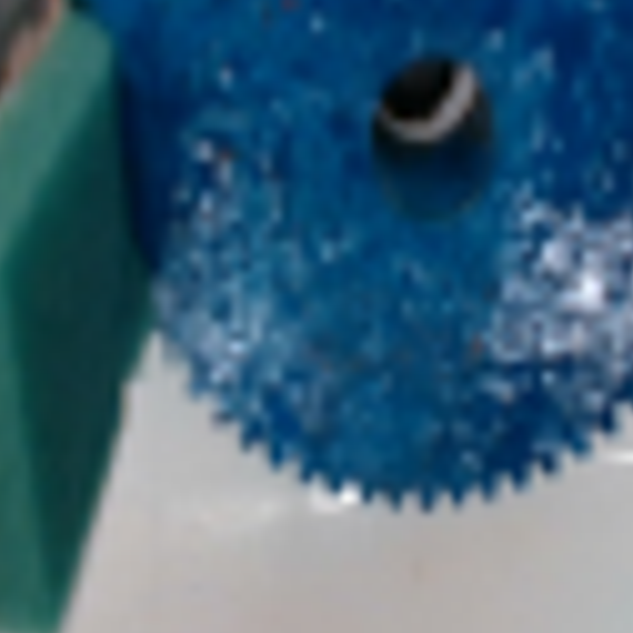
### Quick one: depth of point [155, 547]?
I'd say 39.4 centimetres.

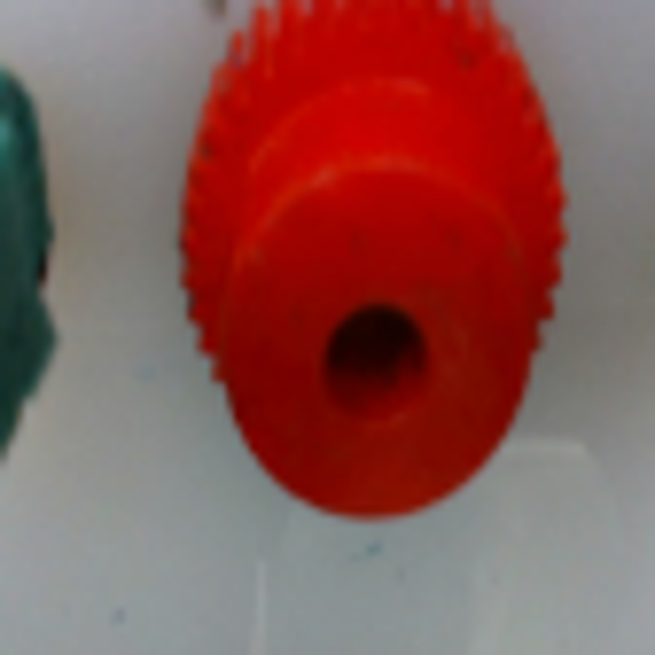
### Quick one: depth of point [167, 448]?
I'd say 25.6 centimetres.

